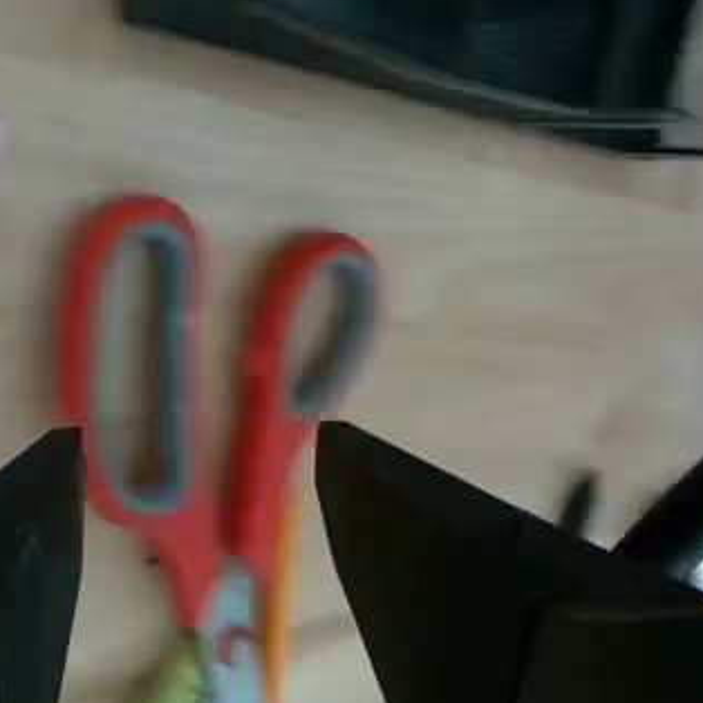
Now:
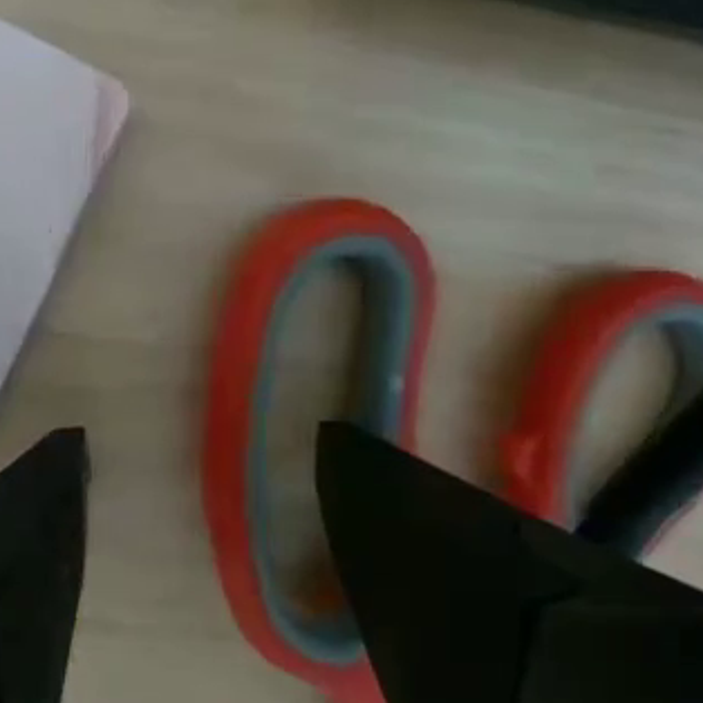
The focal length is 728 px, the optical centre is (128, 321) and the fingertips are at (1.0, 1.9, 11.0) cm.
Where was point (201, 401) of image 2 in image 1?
[50, 346]
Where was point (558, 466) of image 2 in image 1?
[279, 362]
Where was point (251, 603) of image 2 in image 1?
[95, 481]
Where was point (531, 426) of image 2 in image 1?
[264, 342]
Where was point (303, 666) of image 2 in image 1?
[130, 519]
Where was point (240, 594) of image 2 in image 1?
[89, 477]
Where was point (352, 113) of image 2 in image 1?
[144, 132]
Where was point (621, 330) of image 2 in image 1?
[312, 273]
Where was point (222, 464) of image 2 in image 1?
[73, 393]
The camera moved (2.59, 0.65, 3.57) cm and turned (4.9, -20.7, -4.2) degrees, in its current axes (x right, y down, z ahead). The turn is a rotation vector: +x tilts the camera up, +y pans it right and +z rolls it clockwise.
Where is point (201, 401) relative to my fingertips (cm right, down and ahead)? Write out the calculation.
Match in image 1: (50, 346)
Lens distortion: small
Corrected for the turn = (50, 346) rotated by (-4.9, 20.7, 4.2) degrees = (314, 415)
Parallax in x = 314 − 201 = 113 px
Pixels from centre = 314 − 128 = 186 px
Depth = (focal length × move right − pixels from centre × move ahead) / parallax = (728 × 2.59 − 186 × 3.57) / 113 = (1885.52 − 664.02) / 113 = 1221.5 / 113 = 10.8 cm
Right of the camera = (x − centre x) × depth / focal length = (201 − 128) × 10.8 / 728 = 1.1 cm
Down from the camera = (y − centre y) × depth / focal length = (401 − 321) × 10.8 / 728 = 1.2 cm
Offset = (right, down, depth) − fingertips = (1.1, 1.2, 10.8) − (1.0, 1.9, 11.0) = (0.1, -0.7, -0.2) cm
Between the fingers? yes
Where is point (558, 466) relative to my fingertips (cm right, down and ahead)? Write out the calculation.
Match in image 1: (279, 362)
Lens distortion: small, but the shift is too small to rely on once the turn is undone
Depth ≈ 11.6 cm
Right of the camera = (x − centre x) × depth / focal length = (558 − 128) × 11.6 / 728 = 6.9 cm
Down from the camera = (y − centre y) × depth / focal length = (466 − 321) × 11.6 / 728 = 2.3 cm
Offset = (right, down, depth) − fingertips = (6.9, 2.3, 11.6) − (1.0, 1.9, 11.0) = (5.9, 0.4, 0.6) cm
Between the fingers? no
